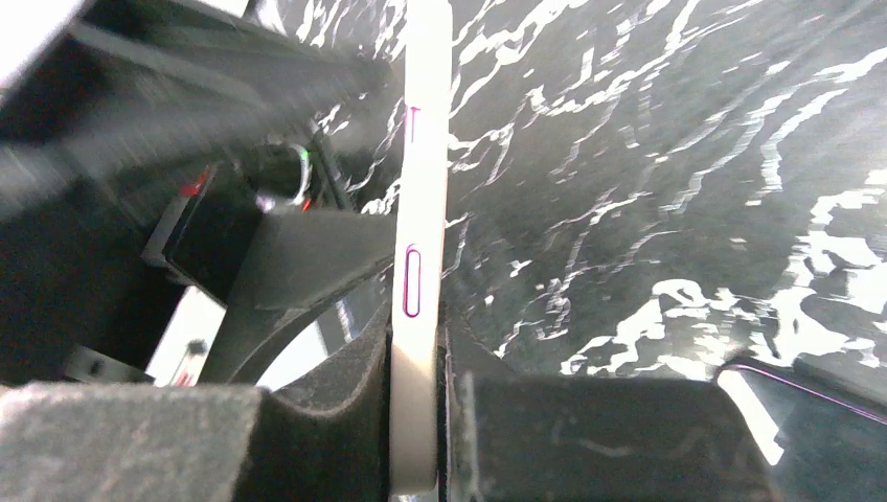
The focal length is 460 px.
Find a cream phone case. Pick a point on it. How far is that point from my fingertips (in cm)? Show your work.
Where the fingertips would meet: at (420, 309), depth ≈ 14.9 cm
Cream phone case: at (424, 210), depth ≈ 11.5 cm
Forward = object depth - fingertip depth = 11.5 - 14.9 = -3.4 cm
Right of the fingertips ≈ 0.3 cm
Down from the fingertips ≈ -2.9 cm
Straight-line distance = √(forward² + right² + down²) = √((-3.4)² + 0.3² + (-2.9)²) = 4.5 cm
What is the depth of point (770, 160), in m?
0.199
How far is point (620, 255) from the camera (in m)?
0.248
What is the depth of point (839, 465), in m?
0.175
